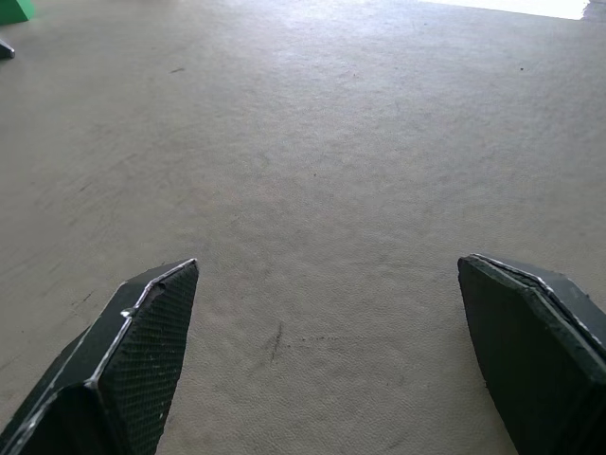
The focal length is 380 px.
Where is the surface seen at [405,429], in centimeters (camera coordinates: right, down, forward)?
(2.6, 4.8, 8.8)

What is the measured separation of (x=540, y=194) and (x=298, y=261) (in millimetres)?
90

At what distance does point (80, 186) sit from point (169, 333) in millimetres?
119

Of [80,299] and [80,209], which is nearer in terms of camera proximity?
[80,299]

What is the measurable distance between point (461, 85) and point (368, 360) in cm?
15.7

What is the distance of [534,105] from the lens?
6.87 inches

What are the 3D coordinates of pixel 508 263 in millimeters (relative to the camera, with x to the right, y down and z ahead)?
(47, 8, 83)

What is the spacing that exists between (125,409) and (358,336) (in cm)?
6.3

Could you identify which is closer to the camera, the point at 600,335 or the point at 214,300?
the point at 600,335

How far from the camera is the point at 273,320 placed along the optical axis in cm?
11.1

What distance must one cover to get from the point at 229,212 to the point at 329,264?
4.6 cm

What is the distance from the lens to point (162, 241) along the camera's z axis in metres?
0.139

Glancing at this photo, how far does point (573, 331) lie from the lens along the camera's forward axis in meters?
0.062

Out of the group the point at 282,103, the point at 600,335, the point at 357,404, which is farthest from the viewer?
the point at 282,103

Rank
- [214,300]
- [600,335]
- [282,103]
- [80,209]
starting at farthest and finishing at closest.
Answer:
[282,103]
[80,209]
[214,300]
[600,335]

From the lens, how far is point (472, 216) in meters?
0.130

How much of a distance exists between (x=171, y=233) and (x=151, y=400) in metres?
0.079

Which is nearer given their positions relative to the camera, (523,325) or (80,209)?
(523,325)

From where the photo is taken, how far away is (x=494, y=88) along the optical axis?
0.618 feet

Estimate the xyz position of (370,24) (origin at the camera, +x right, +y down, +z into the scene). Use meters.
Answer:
(0.053, -0.143, 0.266)

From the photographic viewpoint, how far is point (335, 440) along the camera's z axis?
3.48 inches

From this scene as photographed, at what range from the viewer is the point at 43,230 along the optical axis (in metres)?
0.150

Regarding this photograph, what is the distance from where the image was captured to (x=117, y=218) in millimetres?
151
